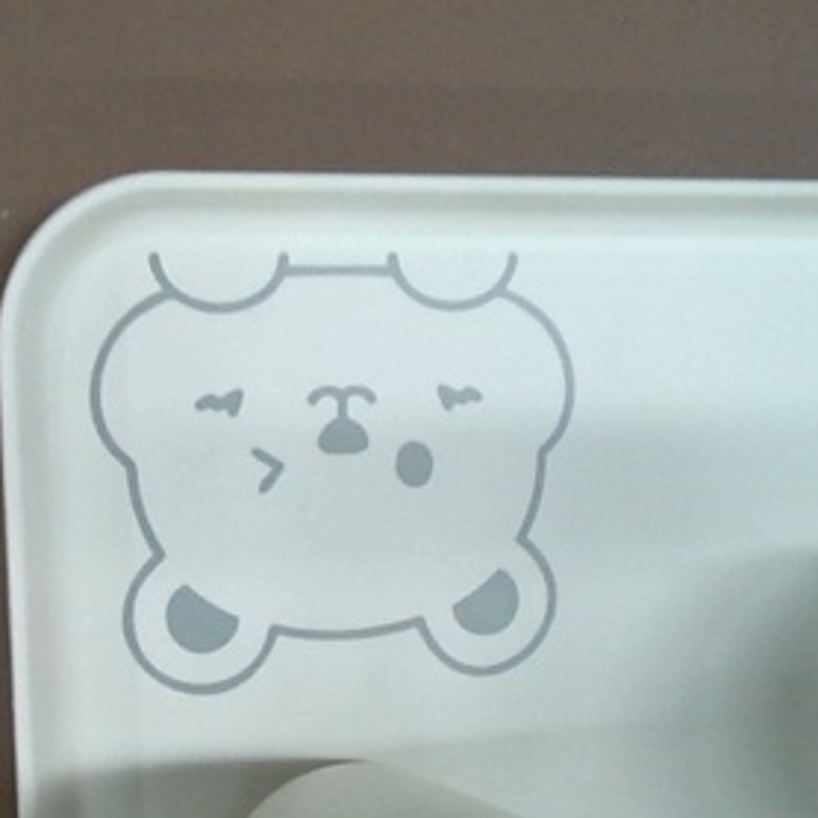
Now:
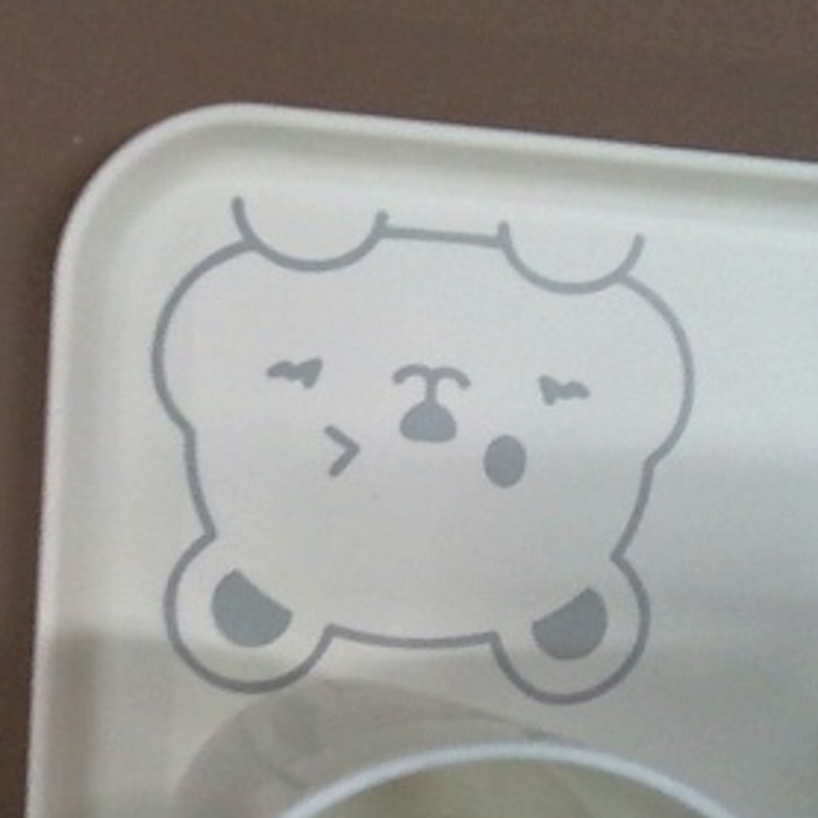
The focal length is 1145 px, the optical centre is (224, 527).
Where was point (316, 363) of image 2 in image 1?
[238, 393]
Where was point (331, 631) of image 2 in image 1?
[275, 630]
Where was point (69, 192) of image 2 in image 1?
[2, 263]
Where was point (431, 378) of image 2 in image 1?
[341, 396]
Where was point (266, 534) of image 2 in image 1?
[208, 550]
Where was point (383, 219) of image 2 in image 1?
[285, 259]
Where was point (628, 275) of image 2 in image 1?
[506, 289]
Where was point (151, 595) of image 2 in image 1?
[111, 616]
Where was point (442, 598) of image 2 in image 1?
[371, 591]
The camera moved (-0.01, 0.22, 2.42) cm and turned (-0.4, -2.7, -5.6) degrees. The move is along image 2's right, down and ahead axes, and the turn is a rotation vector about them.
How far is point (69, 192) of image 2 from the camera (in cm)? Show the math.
Same point in image 1: (2, 263)
Lens distortion: small
Corrected for the turn = (2, 263) rotated by (0.4, 2.7, 5.6) degrees = (84, 239)
Parallax in y = 239 - 192 = 47 px
Pixels from centre = 239 - 527 = -288 px
Depth = (focal length * move down - pixels from centre * move ahead) / parallax = (1145 * 0.22 - (-288) * 2.42) / 47 = (251.9 - (-696.96)) / 47 = 948.86 / 47 = 20.2 cm
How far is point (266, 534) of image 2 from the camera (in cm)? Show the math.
Same point in image 1: (208, 550)
Lens distortion: small
Corrected for the turn = (208, 550) rotated by (0.4, 2.7, 5.6) degrees = (260, 543)
Parallax in y = 543 - 534 = 9 px, too small to triangulate
Depth by eye ≈ 21.2 cm
